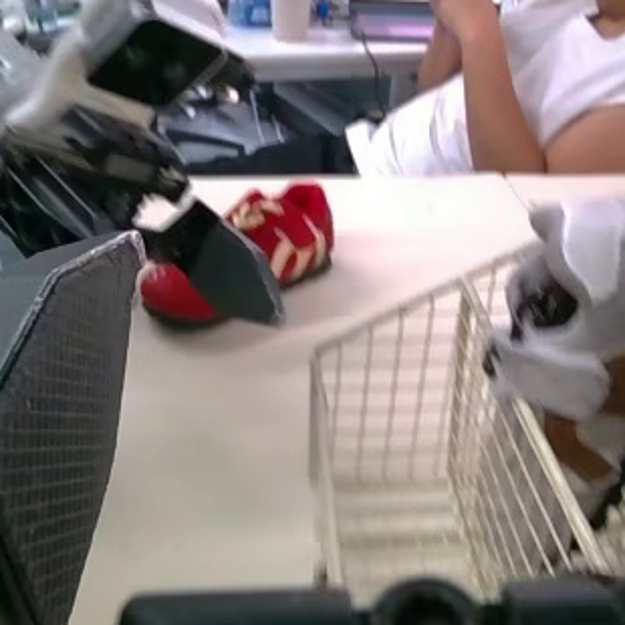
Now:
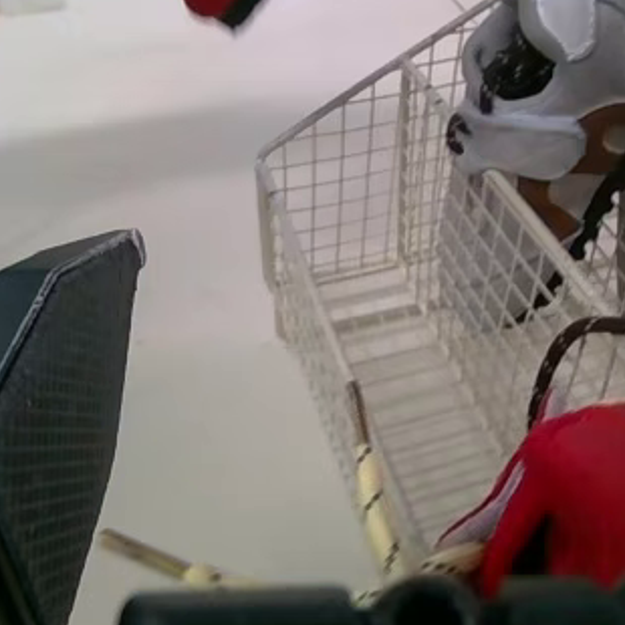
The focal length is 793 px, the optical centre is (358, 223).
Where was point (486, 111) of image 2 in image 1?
[515, 340]
